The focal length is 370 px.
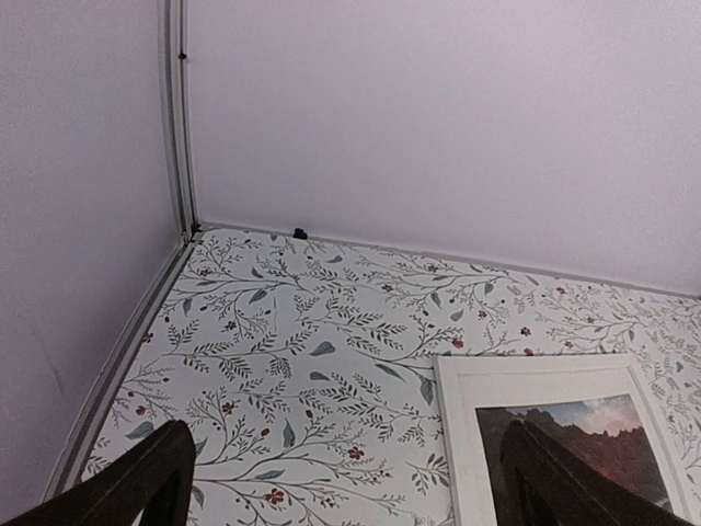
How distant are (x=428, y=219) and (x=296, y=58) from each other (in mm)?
317

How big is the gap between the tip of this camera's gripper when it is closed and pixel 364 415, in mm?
300

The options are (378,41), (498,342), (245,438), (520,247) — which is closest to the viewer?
(245,438)

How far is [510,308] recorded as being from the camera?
0.523 m

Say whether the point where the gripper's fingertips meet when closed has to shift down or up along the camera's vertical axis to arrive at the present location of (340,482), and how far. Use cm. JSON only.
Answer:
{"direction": "down", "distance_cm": 16.0}

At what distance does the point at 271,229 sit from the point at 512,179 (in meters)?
0.398

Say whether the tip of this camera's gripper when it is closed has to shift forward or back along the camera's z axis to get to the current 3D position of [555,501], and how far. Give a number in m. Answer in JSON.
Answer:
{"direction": "back", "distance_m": 0.031}

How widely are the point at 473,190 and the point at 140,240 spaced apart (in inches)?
19.67

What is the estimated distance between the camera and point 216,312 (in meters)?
0.453

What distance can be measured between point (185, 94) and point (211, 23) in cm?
11.4

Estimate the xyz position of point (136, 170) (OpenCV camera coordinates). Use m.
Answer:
(-0.283, -0.117, 0.438)

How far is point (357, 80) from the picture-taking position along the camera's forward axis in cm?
46.4

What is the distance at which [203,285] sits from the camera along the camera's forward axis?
0.487 m

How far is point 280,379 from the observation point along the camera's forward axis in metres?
0.393

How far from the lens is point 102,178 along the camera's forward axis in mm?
365

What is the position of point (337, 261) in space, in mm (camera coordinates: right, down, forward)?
(-14, 5, 561)

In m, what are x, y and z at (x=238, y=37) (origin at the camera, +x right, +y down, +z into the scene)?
(-0.148, -0.299, 0.433)

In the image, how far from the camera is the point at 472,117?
48.0cm

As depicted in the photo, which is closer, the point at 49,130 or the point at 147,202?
the point at 49,130

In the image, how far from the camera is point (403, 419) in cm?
37.2

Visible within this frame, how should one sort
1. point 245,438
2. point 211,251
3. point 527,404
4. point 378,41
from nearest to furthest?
point 245,438 < point 527,404 < point 378,41 < point 211,251

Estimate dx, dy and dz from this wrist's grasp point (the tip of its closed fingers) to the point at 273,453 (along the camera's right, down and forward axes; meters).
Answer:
(-0.072, 0.138, 0.231)

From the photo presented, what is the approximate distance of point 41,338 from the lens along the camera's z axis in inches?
11.00

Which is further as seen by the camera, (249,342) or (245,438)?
(249,342)

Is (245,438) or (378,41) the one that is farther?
(378,41)

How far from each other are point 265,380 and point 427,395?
182mm

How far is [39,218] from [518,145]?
1.978ft
